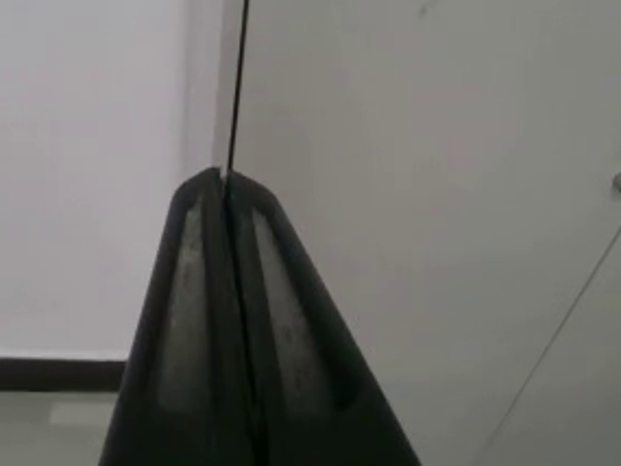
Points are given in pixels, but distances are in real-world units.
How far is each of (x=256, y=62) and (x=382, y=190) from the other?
120 mm

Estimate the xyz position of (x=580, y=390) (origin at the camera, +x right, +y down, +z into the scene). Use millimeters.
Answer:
(211, 127, 617)

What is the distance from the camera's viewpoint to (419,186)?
0.434 metres

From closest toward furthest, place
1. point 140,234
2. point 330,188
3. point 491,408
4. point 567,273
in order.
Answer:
1. point 330,188
2. point 567,273
3. point 491,408
4. point 140,234

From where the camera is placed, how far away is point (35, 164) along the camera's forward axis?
2.289 feet

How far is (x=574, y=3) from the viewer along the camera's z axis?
377mm

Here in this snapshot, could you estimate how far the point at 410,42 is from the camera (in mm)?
368

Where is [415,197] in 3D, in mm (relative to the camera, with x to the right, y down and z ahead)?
(59, -22, 439)

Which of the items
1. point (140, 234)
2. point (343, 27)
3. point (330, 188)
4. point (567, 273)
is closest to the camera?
point (343, 27)

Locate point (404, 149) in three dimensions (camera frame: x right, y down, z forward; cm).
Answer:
(5.0, -4.7, 41.3)

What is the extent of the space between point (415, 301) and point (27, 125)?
418 mm

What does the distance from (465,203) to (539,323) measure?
14.4cm

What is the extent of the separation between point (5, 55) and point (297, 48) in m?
0.390

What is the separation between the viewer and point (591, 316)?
0.550m

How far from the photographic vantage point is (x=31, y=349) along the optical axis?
89.0 centimetres

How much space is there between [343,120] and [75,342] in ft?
2.088

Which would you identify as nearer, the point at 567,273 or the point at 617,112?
the point at 617,112

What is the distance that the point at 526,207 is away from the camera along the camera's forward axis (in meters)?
0.465

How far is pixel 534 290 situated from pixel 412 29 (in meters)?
0.235

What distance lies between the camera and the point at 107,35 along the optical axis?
2.044ft

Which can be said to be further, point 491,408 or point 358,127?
point 491,408

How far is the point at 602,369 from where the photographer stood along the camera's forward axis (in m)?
0.600

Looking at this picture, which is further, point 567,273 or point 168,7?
point 168,7
